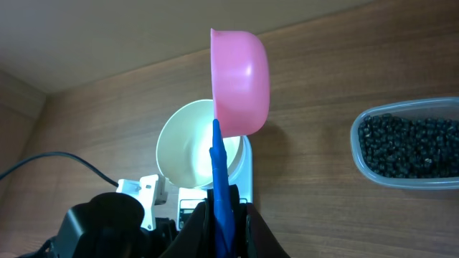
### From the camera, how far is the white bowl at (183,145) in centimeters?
Estimated at 47.6 cm.

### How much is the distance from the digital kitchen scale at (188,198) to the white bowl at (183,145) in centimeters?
About 10.7 cm apart.

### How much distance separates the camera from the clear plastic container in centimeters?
31.5 cm, roughly.

